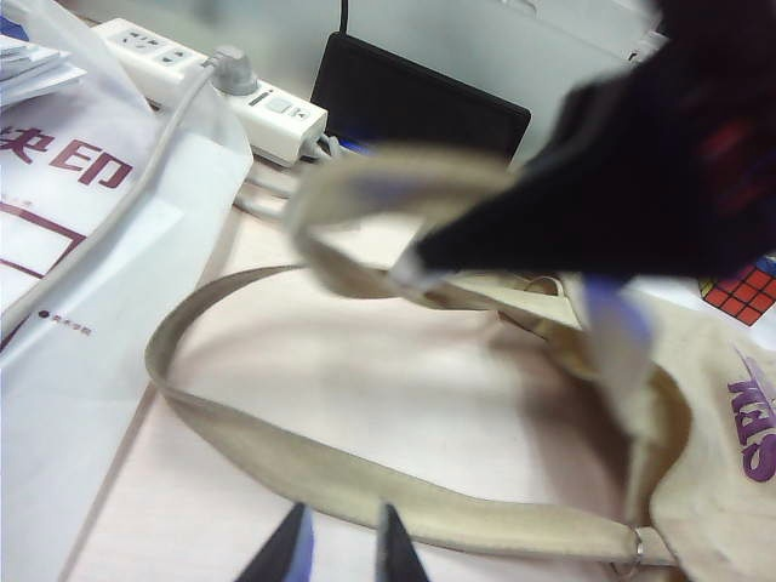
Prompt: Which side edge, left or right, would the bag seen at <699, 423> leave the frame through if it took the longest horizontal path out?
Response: left

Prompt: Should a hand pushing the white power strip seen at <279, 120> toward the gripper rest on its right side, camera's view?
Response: no

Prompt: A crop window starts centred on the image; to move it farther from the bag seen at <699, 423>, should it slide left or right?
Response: left

